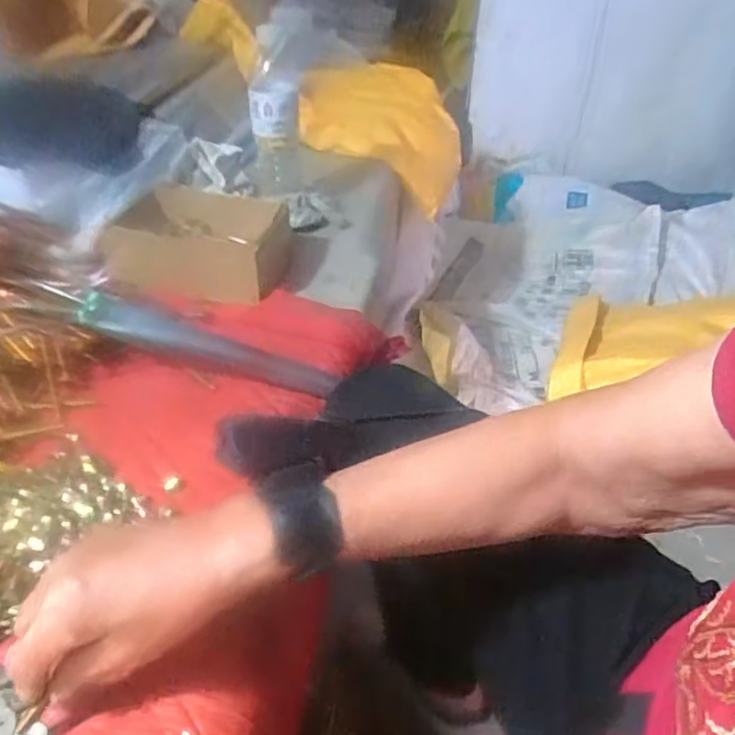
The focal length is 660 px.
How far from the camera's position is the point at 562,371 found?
1205mm

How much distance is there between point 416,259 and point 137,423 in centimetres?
83.0

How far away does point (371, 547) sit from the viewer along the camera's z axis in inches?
13.49

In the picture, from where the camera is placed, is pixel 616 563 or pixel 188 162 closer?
pixel 616 563

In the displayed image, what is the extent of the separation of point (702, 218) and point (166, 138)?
126.1cm

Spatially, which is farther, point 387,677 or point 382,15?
point 382,15

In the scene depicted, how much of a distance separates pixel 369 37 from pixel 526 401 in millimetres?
1830

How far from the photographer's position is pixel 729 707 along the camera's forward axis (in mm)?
238

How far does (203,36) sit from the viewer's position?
1.22 meters

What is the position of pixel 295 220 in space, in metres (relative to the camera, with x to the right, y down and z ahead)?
(-0.097, -0.194, 0.925)

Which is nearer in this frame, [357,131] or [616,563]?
[616,563]

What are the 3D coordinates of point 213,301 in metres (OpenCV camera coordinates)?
(-0.175, -0.071, 0.764)

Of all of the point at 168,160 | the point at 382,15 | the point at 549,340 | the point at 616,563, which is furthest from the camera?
the point at 382,15

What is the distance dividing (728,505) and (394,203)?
95.0 centimetres

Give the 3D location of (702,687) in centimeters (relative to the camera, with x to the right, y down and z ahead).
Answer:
(13.9, 13.3, 25.6)

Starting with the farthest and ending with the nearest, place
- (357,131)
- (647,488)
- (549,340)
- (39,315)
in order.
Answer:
(549,340)
(357,131)
(39,315)
(647,488)

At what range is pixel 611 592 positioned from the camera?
454mm

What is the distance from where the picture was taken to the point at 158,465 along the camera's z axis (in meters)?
0.53

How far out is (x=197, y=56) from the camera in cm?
112.5

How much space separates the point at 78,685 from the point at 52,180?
2.354 feet

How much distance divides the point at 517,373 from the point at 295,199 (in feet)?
2.13

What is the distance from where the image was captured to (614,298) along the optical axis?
166.0 cm

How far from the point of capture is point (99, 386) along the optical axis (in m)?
0.62
